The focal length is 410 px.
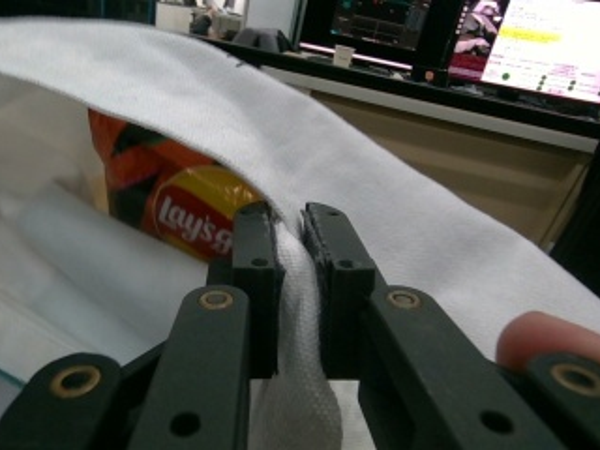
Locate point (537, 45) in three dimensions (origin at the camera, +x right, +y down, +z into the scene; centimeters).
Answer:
(92.7, -70.5, 168.5)

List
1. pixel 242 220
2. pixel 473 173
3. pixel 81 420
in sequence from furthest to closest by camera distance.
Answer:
pixel 473 173
pixel 242 220
pixel 81 420

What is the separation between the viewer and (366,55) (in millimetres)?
1759

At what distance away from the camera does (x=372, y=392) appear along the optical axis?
76 millimetres

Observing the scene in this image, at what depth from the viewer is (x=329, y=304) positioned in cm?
8.1

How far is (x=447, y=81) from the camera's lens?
1814 mm

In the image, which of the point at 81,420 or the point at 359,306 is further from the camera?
the point at 359,306

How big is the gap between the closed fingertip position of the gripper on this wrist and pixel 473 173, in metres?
1.630

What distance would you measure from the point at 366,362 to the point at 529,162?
1.706 meters

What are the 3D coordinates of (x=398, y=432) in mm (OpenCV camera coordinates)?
(16, 34, 67)

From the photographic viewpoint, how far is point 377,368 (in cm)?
7.4

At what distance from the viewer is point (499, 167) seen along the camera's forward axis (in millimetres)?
1576

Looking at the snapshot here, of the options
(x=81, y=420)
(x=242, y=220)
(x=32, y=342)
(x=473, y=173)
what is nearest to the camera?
(x=81, y=420)

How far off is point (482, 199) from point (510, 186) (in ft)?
0.345

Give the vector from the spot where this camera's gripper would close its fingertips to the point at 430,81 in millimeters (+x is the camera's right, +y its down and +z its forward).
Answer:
(559, -628, 1700)

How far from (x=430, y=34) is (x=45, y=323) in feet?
6.218

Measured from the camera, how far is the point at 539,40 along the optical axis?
5.494ft

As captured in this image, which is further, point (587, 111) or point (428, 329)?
point (587, 111)

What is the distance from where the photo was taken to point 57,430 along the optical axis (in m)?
0.046

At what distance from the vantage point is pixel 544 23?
65.05 inches

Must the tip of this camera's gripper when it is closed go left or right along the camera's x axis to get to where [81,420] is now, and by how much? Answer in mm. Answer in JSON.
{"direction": "left", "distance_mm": 25}

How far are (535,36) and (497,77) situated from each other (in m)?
0.184

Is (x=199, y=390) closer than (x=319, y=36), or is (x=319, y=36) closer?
(x=199, y=390)

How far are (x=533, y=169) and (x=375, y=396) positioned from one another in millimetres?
1726

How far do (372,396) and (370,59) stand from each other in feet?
5.997

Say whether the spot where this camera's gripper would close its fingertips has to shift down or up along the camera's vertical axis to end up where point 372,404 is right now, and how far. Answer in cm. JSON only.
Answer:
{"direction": "down", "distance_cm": 2.4}

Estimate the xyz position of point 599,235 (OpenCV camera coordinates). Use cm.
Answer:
(81.2, 2.8, 118.3)
